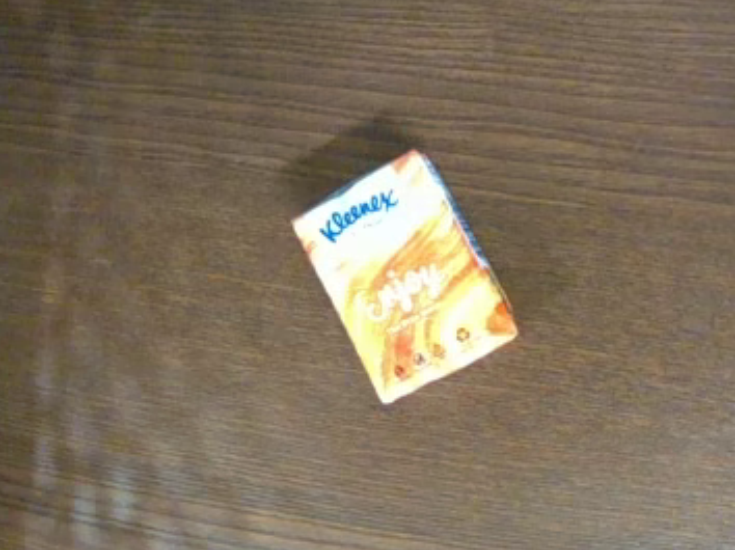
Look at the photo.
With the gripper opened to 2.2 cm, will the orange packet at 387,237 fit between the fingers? no
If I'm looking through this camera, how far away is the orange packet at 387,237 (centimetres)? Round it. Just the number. 23
